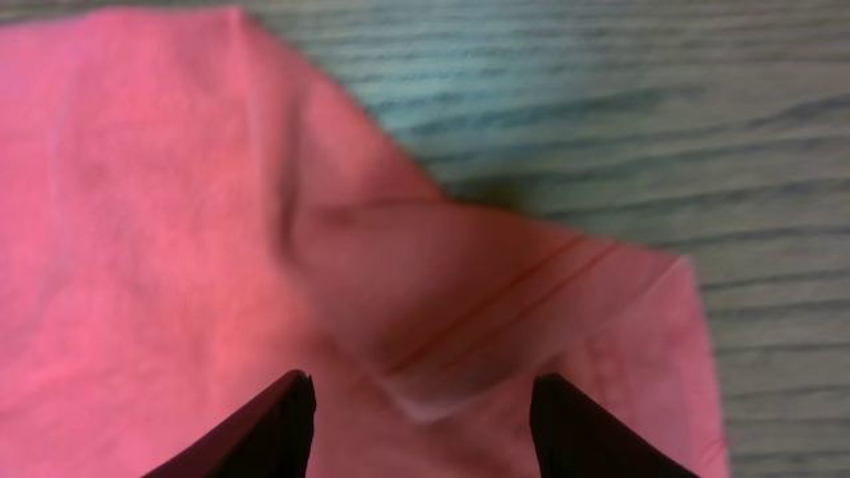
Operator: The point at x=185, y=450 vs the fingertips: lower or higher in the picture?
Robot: lower
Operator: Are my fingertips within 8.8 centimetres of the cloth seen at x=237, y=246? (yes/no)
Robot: yes
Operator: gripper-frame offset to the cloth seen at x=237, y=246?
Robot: left 5.0 centimetres, then up 2.1 centimetres, then forward 3.2 centimetres
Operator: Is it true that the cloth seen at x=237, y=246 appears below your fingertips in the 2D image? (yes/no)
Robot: no
